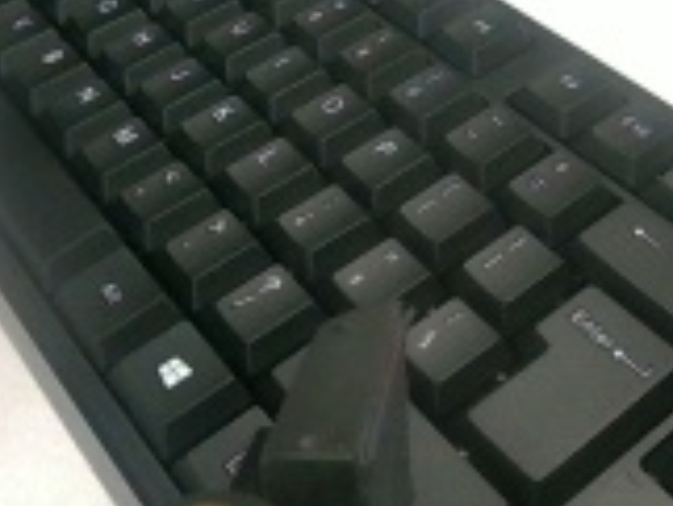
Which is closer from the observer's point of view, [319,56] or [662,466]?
[662,466]

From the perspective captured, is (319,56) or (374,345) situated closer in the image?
(374,345)

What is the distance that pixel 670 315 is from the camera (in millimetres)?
146

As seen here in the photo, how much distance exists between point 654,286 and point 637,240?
0.011 metres

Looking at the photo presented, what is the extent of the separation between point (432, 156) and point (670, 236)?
5.3cm

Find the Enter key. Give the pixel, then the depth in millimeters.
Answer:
(578,382), 141 millimeters

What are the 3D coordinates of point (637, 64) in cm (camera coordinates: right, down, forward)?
(7.7, -4.8, 22.6)

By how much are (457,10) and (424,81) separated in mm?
29

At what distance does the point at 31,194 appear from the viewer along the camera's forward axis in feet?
0.650

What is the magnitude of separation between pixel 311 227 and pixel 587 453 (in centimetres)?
6.8

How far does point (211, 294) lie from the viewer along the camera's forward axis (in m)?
0.171

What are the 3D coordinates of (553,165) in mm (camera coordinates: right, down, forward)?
(42, -17, 173)

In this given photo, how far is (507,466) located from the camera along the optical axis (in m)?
0.135

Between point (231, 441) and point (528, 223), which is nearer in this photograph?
point (231, 441)

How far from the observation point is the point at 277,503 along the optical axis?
7.3 cm

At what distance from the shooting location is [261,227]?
0.182m

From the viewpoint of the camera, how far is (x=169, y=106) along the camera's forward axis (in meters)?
0.206

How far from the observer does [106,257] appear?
0.182 meters
